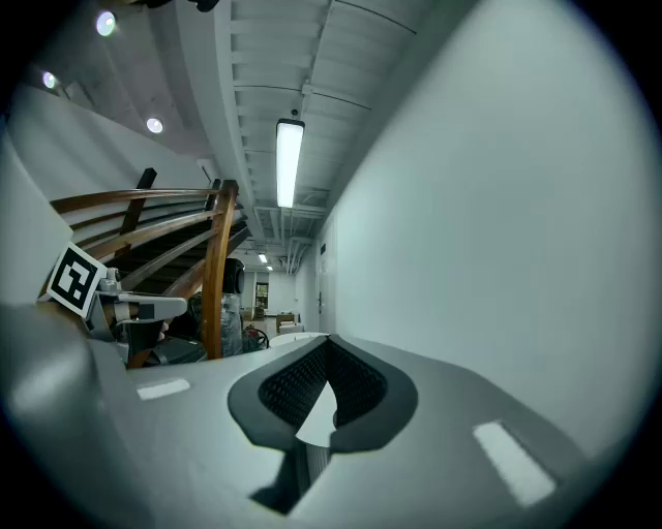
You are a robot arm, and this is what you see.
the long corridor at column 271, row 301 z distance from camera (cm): 434
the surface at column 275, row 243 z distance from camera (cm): 349
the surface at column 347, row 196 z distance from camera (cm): 142
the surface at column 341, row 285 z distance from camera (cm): 146
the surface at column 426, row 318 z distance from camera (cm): 53
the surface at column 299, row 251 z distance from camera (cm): 371
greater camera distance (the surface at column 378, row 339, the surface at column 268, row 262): surface at column 268, row 262
